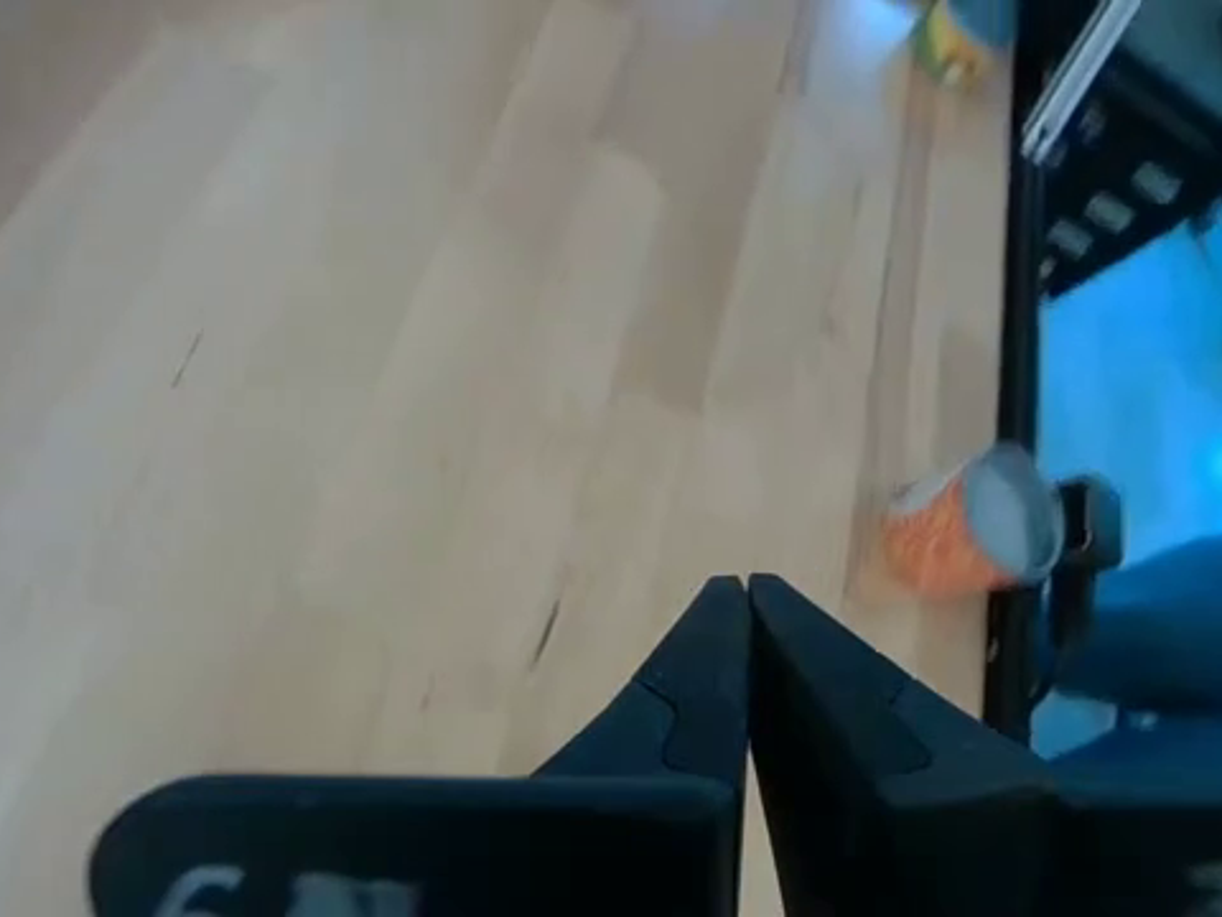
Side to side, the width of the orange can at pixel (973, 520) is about 8.7 cm.
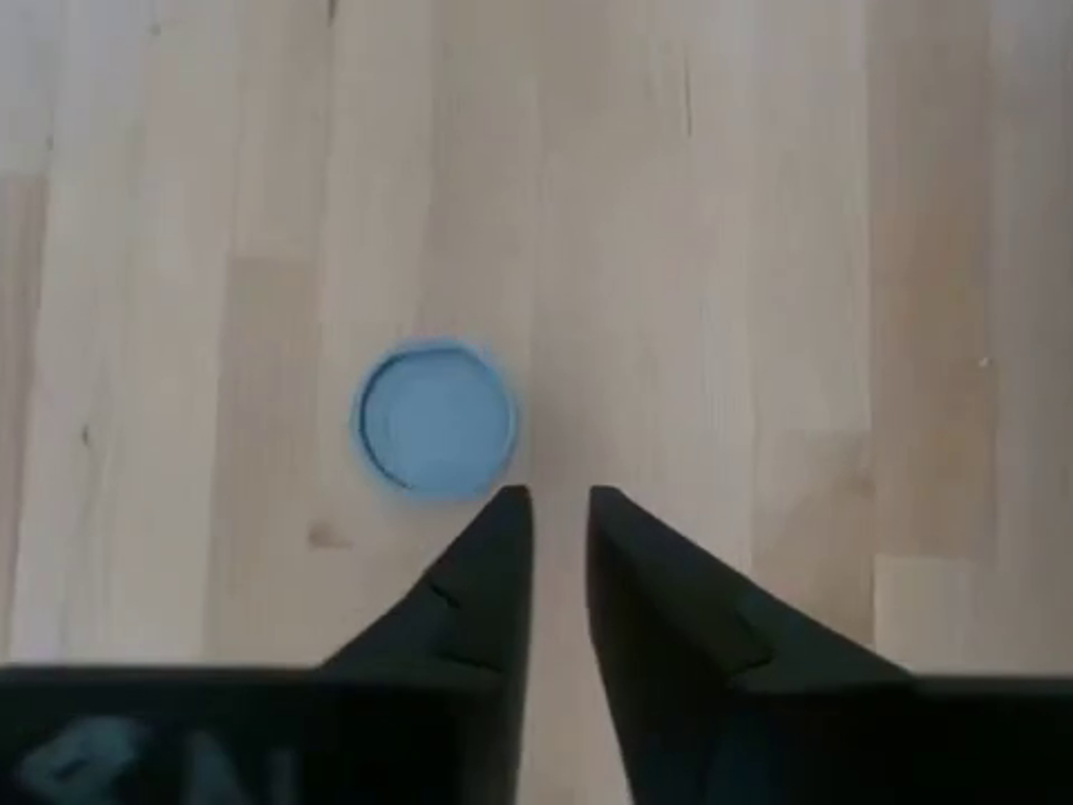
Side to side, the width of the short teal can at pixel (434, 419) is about 6.6 cm.
